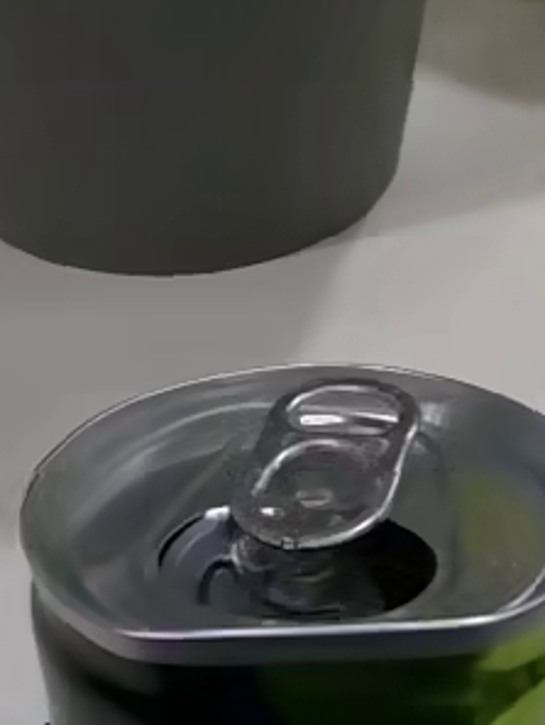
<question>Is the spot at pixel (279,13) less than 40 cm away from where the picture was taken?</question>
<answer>Yes</answer>
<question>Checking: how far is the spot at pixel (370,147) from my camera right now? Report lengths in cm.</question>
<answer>About 29.8 cm.</answer>
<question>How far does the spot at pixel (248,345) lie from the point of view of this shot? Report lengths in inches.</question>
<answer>It's roughly 10.6 in from the lens.</answer>
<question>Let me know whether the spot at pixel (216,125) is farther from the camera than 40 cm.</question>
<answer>No</answer>
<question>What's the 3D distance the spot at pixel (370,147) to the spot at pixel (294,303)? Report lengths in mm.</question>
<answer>roughly 57 mm</answer>
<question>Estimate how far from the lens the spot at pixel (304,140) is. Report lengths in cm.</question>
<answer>That's 27.6 cm.</answer>
